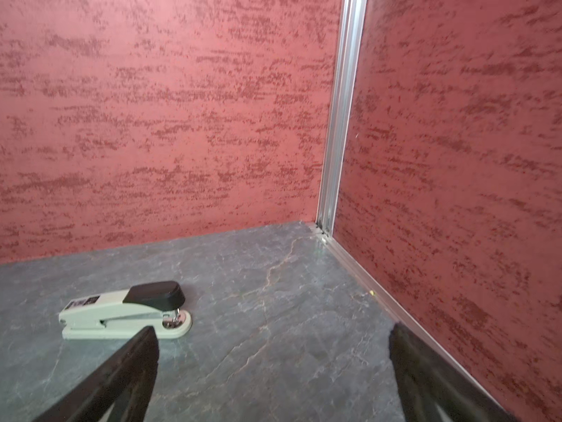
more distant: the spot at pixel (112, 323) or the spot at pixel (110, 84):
The spot at pixel (110, 84)
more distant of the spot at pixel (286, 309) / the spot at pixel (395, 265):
The spot at pixel (395, 265)
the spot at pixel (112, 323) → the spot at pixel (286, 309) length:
9.0 in
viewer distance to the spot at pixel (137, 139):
15.9 in
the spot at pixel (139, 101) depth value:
15.1 in
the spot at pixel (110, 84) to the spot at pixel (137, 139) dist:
3.4 in
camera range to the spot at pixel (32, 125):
13.6 in
